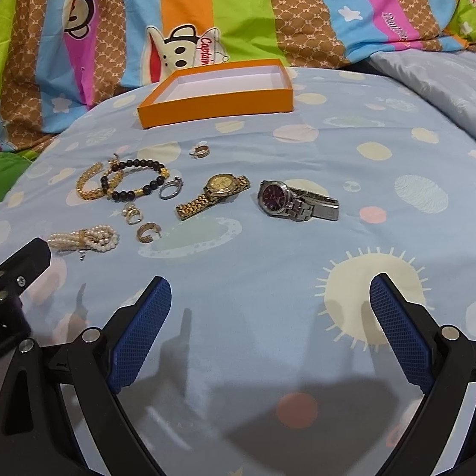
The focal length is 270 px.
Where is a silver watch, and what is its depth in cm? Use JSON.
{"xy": [278, 199], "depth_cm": 18.7}
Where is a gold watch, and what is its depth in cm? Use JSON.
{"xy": [221, 185], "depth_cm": 20.1}
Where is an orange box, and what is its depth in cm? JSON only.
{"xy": [214, 83], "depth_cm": 43.8}
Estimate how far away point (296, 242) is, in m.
0.17
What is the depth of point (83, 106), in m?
0.56
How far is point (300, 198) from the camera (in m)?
0.19
